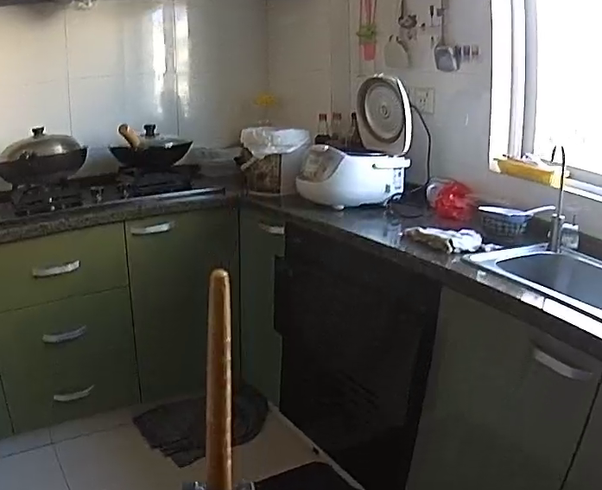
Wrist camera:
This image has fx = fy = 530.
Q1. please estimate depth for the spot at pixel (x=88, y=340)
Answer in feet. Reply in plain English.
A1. The camera is separated from the spot at pixel (x=88, y=340) by 5.3 feet.

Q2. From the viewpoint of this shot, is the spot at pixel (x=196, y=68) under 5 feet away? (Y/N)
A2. N

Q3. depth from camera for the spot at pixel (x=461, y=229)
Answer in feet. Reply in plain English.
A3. The distance from the camera to the spot at pixel (x=461, y=229) is 4.6 feet.

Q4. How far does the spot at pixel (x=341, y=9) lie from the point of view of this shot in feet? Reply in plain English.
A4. The camera sees the spot at pixel (x=341, y=9) at a depth of 6.5 feet.

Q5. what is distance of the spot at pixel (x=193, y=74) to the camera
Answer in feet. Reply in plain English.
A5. The spot at pixel (x=193, y=74) lies at roughly 7.2 feet from the camera.

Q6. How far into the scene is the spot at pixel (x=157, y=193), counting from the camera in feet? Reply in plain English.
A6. Measured from the camera, the spot at pixel (x=157, y=193) is 5.7 feet away.

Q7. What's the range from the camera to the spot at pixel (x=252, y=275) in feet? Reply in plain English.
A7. Seen from the camera, the spot at pixel (x=252, y=275) lies at a depth of 5.9 feet.

